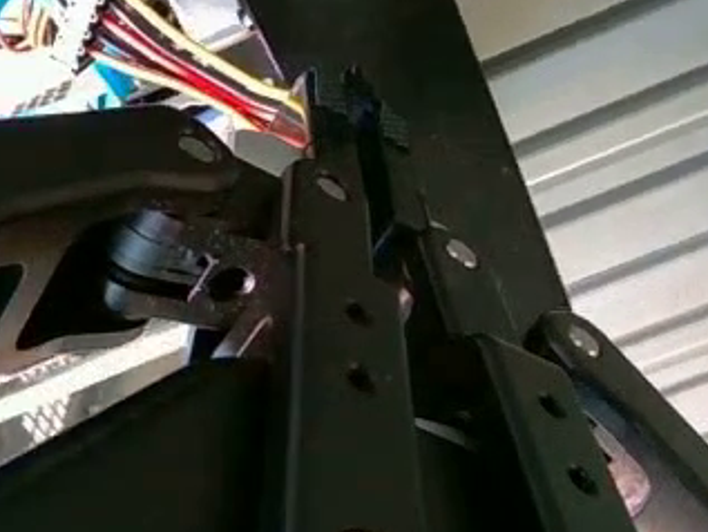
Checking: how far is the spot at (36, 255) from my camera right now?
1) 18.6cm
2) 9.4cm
2
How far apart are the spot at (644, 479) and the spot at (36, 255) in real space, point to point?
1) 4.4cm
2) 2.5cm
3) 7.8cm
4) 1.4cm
3
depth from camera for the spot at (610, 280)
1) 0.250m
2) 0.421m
2
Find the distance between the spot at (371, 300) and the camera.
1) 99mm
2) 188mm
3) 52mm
1
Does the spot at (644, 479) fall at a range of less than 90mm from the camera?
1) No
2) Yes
1
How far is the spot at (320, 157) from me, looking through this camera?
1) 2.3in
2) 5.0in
2
